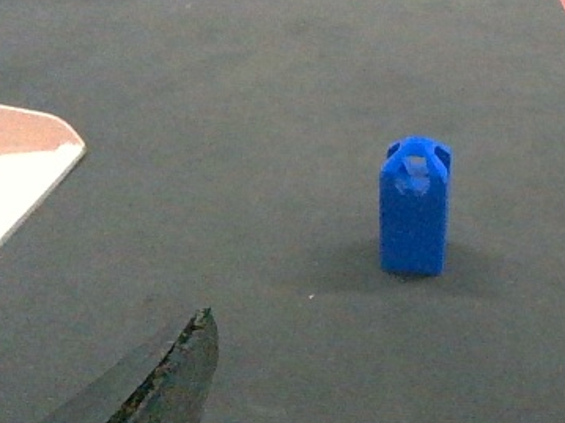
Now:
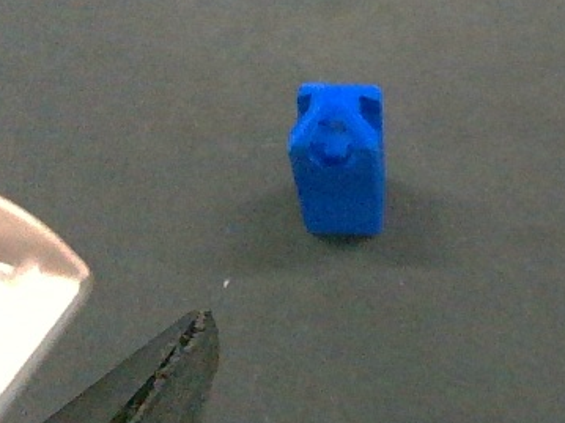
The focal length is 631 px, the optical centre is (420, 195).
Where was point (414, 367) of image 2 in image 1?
[468, 363]
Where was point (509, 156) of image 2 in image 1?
[550, 234]
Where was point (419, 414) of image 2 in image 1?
[471, 396]
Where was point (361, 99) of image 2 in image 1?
[437, 148]
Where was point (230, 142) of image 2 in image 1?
[323, 211]
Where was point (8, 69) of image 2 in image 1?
[155, 160]
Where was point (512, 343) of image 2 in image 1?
[553, 354]
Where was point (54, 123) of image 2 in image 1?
[185, 192]
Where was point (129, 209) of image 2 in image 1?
[238, 246]
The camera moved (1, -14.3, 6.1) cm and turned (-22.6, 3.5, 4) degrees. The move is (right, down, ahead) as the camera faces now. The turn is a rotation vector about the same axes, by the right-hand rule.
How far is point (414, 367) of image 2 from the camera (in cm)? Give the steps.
In image 1: (468, 363)
Lens distortion: small
Without the rotation = (468, 363) rotated by (22.6, -3.5, -4) degrees = (431, 107)
Shift in y = 107 - 367 = -260 px
Pixels from centre = 107 - 195 = -88 px
Depth = (focal length * move down - pixels from centre * move ahead) / shift = (631 * (-14.3) - (-88) * 6.1) / (-260) = (-9023.3 - (-536.8)) / (-260) = -8486.5 / (-260) = 32.6 cm
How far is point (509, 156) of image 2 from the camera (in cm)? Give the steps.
In image 1: (550, 234)
Lens distortion: small
Without the rotation = (550, 234) rotated by (22.6, -3.5, -4) degrees = (510, -30)
Shift in y = -30 - 156 = -186 px
Pixels from centre = -30 - 195 = -225 px
Depth = (focal length * move down - pixels from centre * move ahead) / shift = (631 * (-14.3) - (-225) * 6.1) / (-186) = (-9023.3 - (-1372.5)) / (-186) = -7650.8 / (-186) = 41.1 cm
